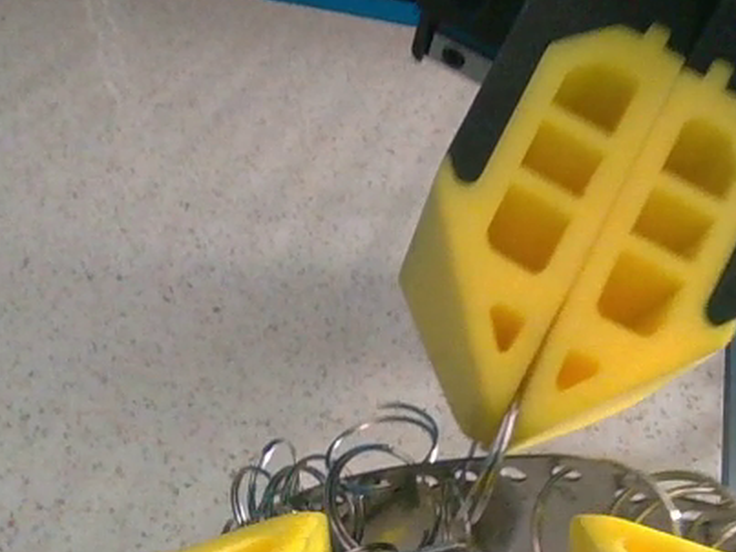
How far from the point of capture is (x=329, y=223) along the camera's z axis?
48.0 cm

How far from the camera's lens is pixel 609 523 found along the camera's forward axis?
81 millimetres

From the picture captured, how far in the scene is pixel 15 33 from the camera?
2.206 feet

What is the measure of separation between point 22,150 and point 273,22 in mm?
264

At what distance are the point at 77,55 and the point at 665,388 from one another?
55.3 centimetres

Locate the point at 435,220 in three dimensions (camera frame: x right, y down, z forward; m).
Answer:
(0.010, -0.008, 0.107)

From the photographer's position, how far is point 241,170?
1.713ft

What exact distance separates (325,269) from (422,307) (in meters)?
0.336

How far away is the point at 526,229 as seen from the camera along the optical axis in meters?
0.106

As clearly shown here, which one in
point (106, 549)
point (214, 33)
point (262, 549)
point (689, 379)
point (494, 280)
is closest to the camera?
point (262, 549)

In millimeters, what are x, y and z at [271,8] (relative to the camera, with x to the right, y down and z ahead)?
(-94, -262, 712)

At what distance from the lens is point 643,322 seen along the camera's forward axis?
10.5cm

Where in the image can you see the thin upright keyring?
(492, 454)

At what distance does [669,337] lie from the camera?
0.100m

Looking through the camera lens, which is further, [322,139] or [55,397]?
[322,139]

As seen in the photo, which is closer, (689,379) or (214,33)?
(689,379)

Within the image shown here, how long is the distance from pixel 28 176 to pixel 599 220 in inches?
19.72

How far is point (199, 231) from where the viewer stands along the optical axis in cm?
47.5
